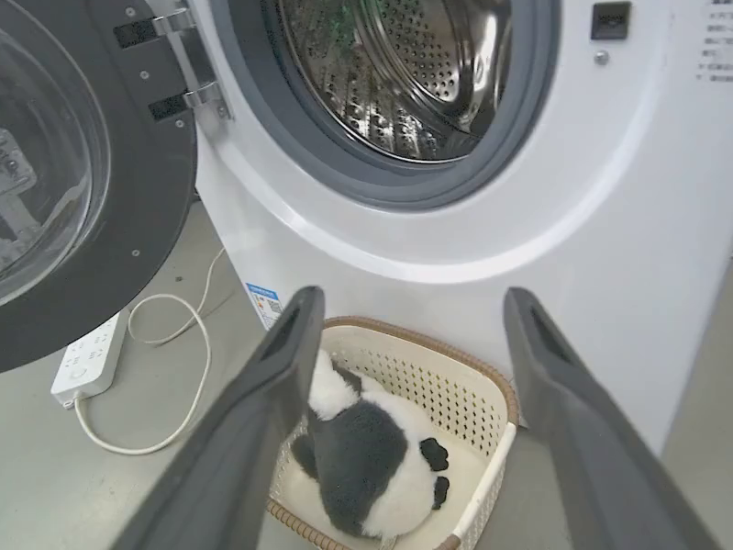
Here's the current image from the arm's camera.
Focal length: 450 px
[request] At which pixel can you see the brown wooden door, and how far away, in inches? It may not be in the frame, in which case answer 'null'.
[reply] null
[request] Point to the washing machine door, then give the depth in inches. It may not be in the frame, in which case answer 'null'.
[reply] (137, 251), 20.7 in
